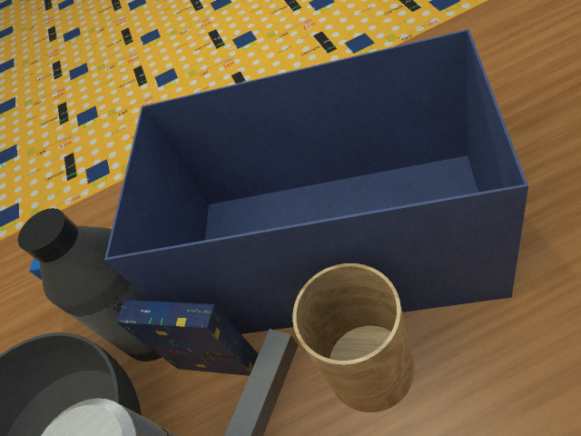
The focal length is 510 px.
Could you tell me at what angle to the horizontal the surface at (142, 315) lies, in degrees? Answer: 0
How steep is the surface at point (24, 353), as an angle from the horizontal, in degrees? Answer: 87
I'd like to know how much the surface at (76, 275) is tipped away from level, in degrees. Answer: 59
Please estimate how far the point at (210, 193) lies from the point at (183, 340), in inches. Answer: 6.5
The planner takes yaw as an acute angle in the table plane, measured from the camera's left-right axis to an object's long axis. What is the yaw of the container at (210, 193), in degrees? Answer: 1
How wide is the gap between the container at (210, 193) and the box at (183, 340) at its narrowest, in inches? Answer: 0.3
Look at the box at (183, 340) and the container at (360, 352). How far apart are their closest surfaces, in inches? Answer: 2.0
